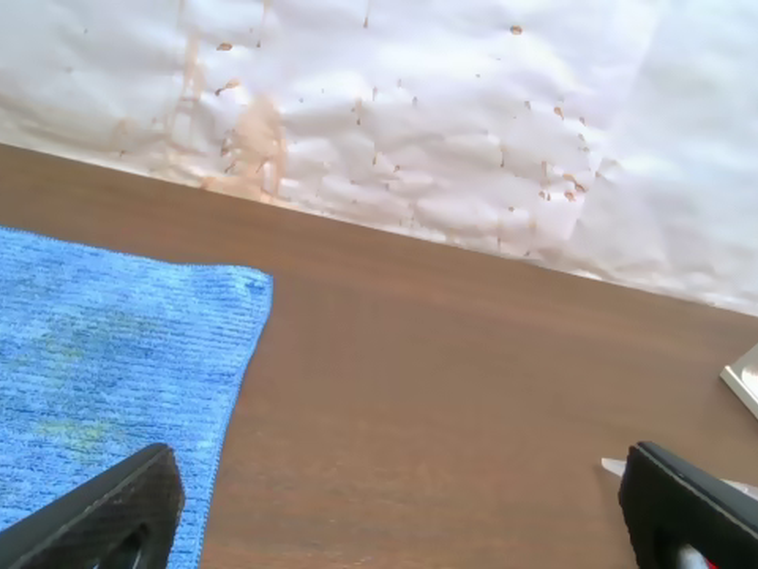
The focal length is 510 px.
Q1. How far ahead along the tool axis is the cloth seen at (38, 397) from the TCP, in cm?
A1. 14.6 cm

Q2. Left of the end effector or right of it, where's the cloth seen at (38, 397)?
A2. left

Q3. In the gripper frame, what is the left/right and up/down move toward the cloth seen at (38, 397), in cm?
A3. left 20.8 cm; down 11.1 cm

